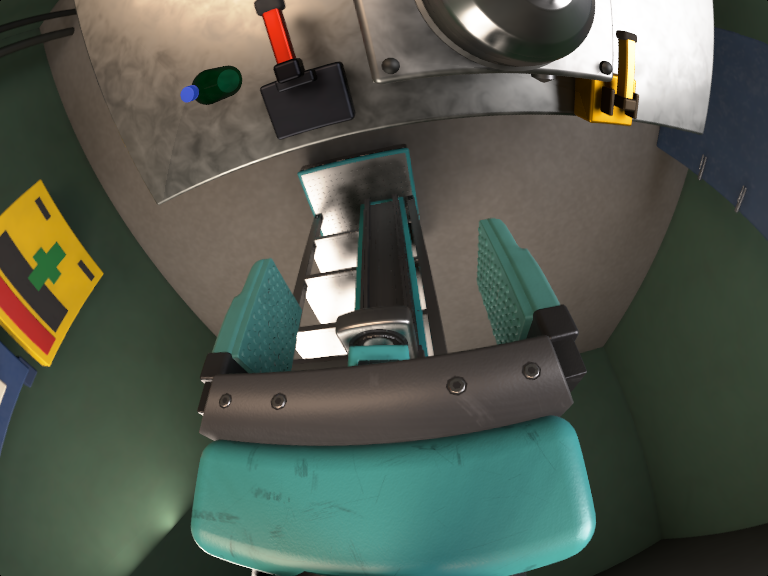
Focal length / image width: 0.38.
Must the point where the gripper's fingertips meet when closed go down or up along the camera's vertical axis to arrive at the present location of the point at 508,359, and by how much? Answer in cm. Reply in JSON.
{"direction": "down", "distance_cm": 2.5}

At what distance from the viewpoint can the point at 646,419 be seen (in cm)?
201.7

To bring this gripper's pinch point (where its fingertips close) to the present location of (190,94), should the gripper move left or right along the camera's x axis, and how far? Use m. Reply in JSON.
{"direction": "left", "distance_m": 0.303}

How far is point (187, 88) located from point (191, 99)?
21 mm

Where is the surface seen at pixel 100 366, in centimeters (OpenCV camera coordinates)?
(-182.9, 50.6, 117.2)

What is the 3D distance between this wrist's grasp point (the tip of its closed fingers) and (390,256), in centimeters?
97.9

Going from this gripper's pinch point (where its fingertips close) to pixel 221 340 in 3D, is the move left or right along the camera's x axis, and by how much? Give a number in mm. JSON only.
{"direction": "left", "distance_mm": 57}

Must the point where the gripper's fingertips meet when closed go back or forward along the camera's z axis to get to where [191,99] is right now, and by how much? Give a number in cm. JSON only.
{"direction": "forward", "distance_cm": 18.7}

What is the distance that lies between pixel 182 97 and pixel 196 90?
0.026 metres

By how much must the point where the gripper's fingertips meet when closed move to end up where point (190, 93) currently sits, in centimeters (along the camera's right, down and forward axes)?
(-30.3, -29.9, 17.9)

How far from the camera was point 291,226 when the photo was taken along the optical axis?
168.9 cm

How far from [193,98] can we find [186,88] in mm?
23

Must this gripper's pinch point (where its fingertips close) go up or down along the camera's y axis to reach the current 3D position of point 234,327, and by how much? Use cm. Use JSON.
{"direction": "down", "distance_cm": 2.3}

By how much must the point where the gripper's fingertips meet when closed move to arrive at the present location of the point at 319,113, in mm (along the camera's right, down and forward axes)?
(-118, -316, 329)

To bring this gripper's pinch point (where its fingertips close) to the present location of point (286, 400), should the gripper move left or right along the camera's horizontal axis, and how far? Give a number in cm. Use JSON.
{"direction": "left", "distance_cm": 2.2}

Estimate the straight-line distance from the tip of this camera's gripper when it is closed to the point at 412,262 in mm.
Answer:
934

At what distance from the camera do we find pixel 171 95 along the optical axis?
1.357 feet

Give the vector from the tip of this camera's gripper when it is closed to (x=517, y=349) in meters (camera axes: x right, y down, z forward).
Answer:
(0.034, 0.023, -0.068)

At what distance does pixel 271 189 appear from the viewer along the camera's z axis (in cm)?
149.8

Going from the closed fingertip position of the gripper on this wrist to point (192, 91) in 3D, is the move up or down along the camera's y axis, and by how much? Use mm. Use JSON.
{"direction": "up", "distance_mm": 300}
